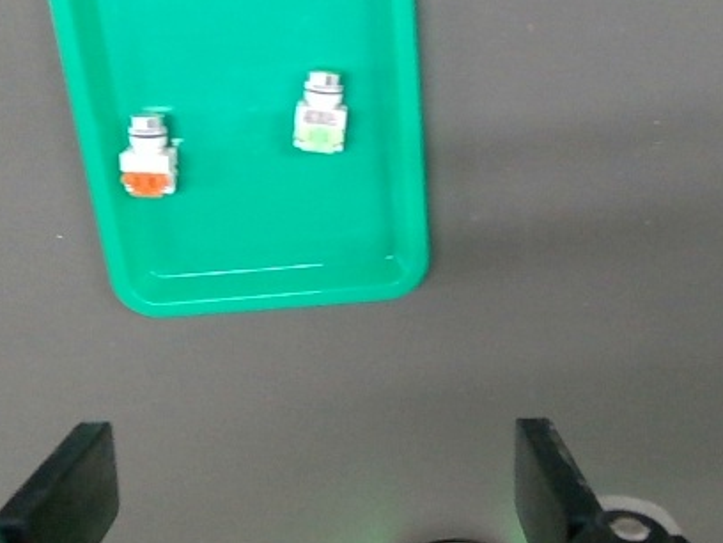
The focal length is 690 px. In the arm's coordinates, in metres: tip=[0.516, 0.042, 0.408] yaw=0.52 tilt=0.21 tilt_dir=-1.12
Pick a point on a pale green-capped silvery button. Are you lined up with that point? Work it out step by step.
Pale green-capped silvery button: at (319, 114)
Where the gripper would land: (355, 135)
Gap right in the picture ≈ -0.027 m
Gap up in the picture ≈ 0.022 m
Picture right, in the arm's axes = (cos(yaw), sin(yaw)) = (cos(0.52), sin(0.52)) = (0.868, 0.497)
Picture up, in the arm's axes = (-sin(yaw), cos(yaw)) = (-0.497, 0.868)
Move = gap right * picture right + gap up * picture up = -0.027 * (0.868, 0.497) + 0.022 * (-0.497, 0.868) = (-0.034, 0.006) m
Target = tip + move = (0.516, 0.042) + (-0.034, 0.006) = (0.482, 0.048) m
Distance to move = sqrt((-0.034)^2 + 0.006^2) = 0.035 m
Lined up (within 0.02 m)? 0.035 >= 0.02, so no
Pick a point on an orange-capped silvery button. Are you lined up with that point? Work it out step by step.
Orange-capped silvery button: at (149, 160)
Where the gripper would land: (355, 135)
Gap right in the picture ≈ -0.162 m
Gap up in the picture ≈ -0.013 m
Picture right, in the arm's axes = (cos(yaw), sin(yaw)) = (cos(0.52), sin(0.52)) = (0.868, 0.497)
Picture up, in the arm's axes = (-sin(yaw), cos(yaw)) = (-0.497, 0.868)
Move = gap right * picture right + gap up * picture up = -0.162 * (0.868, 0.497) + (-0.013) * (-0.497, 0.868) = (-0.134, -0.092) m
Target = tip + move = (0.516, 0.042) + (-0.134, -0.092) = (0.382, -0.050) m
Distance to move = sqrt((-0.134)^2 + (-0.092)^2) = 0.163 m
Lined up (within 0.02 m)? 0.163 >= 0.02, so no
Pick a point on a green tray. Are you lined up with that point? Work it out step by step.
Green tray: at (234, 6)
Where the gripper would land: (355, 135)
Gap right in the picture ≈ -0.091 m
Gap up in the picture ≈ 0.103 m
Picture right, in the arm's axes = (cos(yaw), sin(yaw)) = (cos(0.52), sin(0.52)) = (0.868, 0.497)
Picture up, in the arm's axes = (-sin(yaw), cos(yaw)) = (-0.497, 0.868)
Move = gap right * picture right + gap up * picture up = -0.091 * (0.868, 0.497) + 0.103 * (-0.497, 0.868) = (-0.130, 0.044) m
Target = tip + move = (0.516, 0.042) + (-0.130, 0.044) = (0.386, 0.086) m
Distance to move = sqrt((-0.130)^2 + 0.044^2) = 0.137 m
Lined up (within 0.02 m)? 0.137 >= 0.02, so no
